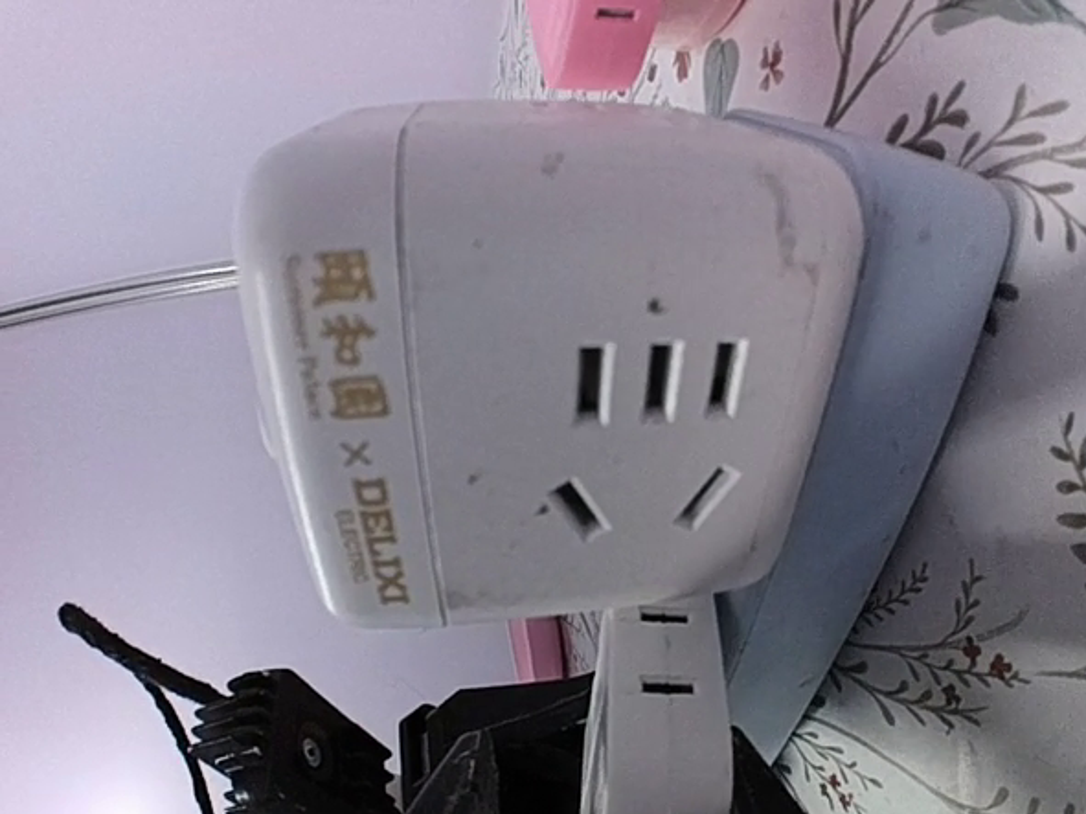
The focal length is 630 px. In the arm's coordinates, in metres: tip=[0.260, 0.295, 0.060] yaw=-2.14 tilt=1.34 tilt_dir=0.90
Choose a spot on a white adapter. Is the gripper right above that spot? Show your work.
White adapter: at (548, 326)
Where the gripper would land: (875, 682)
Error right in the picture ~ 0.017 m, ignoring height (the point only appears left of the landing spot because of the viewpoint)
Error up in the picture ~ 0.072 m
Picture right, in the arm's axes = (cos(yaw), sin(yaw)) = (cos(-2.14), sin(-2.14)) = (-0.539, -0.842)
Picture up, in the arm's axes = (-sin(yaw), cos(yaw)) = (0.842, -0.539)
Move = error right * picture right + error up * picture up = 0.017 * (-0.539, -0.842) + 0.072 * (0.842, -0.539) = (0.051, -0.053) m
Goal = tip + move = (0.260, 0.295) + (0.051, -0.053) = (0.311, 0.242) m
Length of the move = sqrt(0.051**2 + (-0.053)**2) = 0.074 m
Lined up (within 0.02 m)? 0.074 >= 0.02, so no
